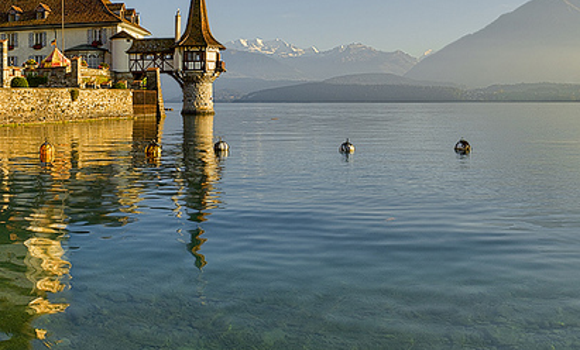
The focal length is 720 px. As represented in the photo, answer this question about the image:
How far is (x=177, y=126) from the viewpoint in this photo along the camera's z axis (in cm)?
5924

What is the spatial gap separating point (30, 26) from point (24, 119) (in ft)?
88.1

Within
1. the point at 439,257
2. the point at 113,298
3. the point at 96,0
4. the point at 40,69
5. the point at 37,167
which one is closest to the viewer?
the point at 113,298

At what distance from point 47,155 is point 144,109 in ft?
151

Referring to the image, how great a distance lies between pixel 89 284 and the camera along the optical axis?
31.2 feet

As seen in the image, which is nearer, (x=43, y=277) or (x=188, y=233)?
(x=43, y=277)

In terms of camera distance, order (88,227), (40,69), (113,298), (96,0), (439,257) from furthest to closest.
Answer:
(96,0) → (40,69) → (88,227) → (439,257) → (113,298)

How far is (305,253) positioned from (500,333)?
4.44m

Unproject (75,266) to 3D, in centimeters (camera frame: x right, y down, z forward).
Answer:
(-305, 128, 1053)

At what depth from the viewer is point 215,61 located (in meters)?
77.2

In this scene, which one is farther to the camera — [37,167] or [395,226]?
[37,167]

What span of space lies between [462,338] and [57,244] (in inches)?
283

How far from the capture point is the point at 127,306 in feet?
28.1

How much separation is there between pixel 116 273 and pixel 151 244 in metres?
2.00

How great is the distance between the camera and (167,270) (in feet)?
34.0

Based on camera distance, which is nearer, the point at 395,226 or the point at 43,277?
the point at 43,277

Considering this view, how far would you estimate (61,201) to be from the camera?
17.1m

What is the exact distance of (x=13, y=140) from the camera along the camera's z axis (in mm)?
38422

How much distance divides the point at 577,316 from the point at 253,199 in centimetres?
1054

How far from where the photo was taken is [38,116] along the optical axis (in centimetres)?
5326

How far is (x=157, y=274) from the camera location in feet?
33.1

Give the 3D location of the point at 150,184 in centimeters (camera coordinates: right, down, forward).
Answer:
(-394, 24, 2067)

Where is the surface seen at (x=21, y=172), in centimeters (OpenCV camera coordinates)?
(-840, -9, 2304)
